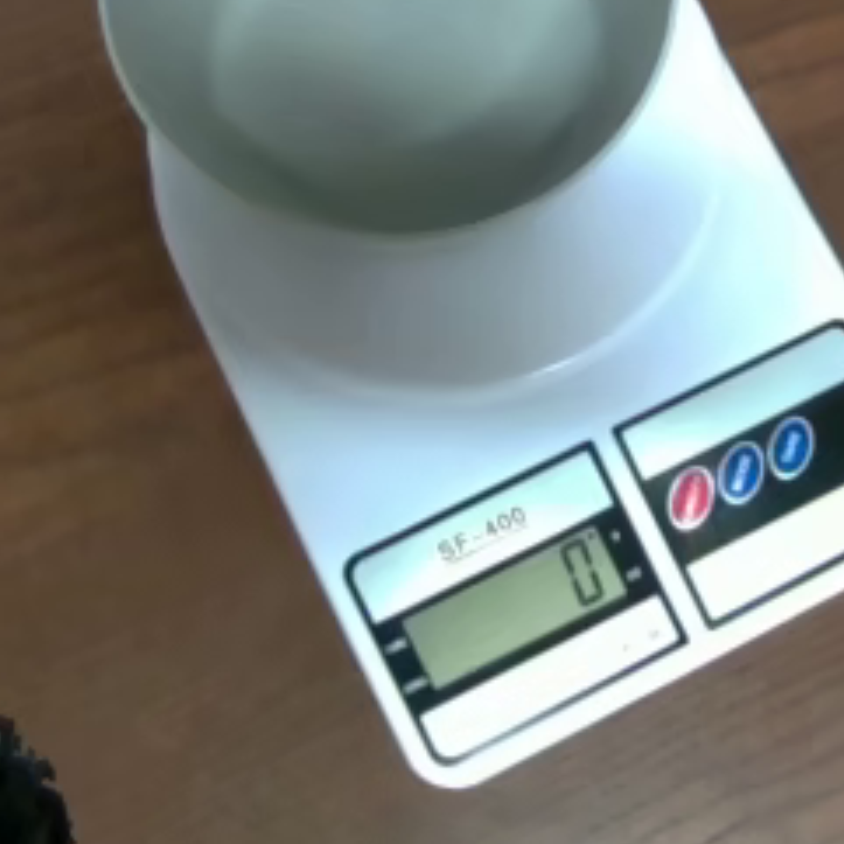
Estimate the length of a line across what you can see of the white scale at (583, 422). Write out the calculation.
Actual size ≈ 15.0 cm
Edge pixels: (275, 481), (808, 214)
Size in the image = √((808 - 275)² + (481 - 214)²) = 596 px
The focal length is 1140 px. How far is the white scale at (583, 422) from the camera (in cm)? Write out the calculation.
Depth = focal length × actual size / size in the image = 1140 × 15.0 / 596 = 28.7 cm
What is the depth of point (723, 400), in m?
0.287
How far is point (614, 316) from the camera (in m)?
0.273
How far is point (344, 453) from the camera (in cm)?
27.5
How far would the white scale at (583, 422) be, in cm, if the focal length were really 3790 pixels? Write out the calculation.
Depth = focal length × actual size / size in the image = 3790 × 15.0 / 596 = 95.4 cm
